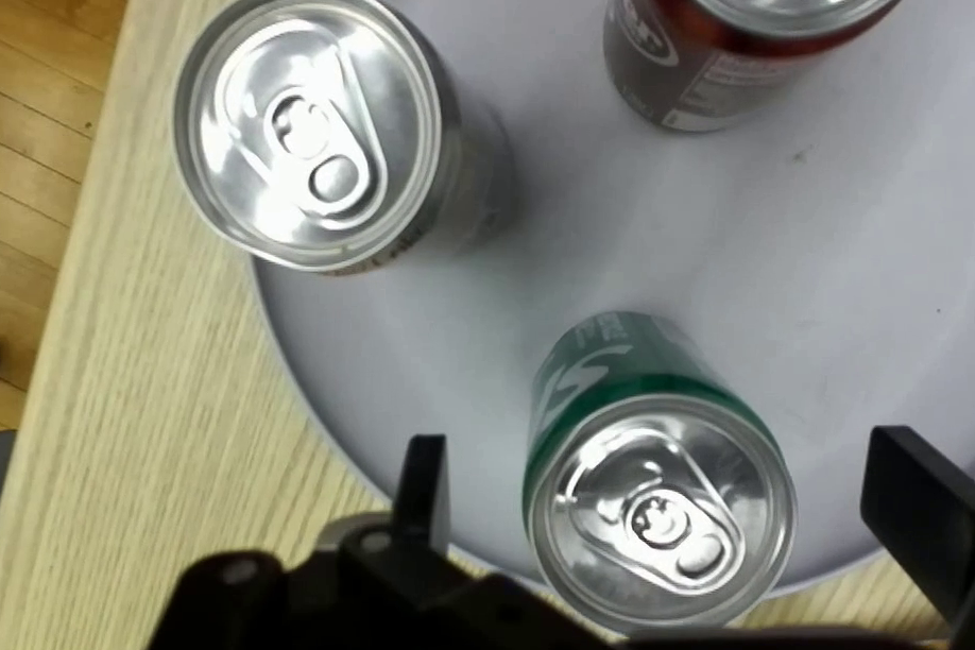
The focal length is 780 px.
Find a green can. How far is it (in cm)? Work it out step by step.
Position in the image: (657, 484)
Opposite edges: (525, 480), (783, 459)
Size in pixels = sqrt((783 - 525)^2 + (480 - 459)^2) = 259 px
Actual size: about 5.2 cm
Depth = focal length * actual size / size in pixels = 780 * 5.2 / 259 = 15.7 cm
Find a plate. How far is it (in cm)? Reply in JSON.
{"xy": [866, 240], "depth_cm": 24.7}
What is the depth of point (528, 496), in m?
0.16
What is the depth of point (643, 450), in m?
0.16
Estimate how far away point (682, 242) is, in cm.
25.1
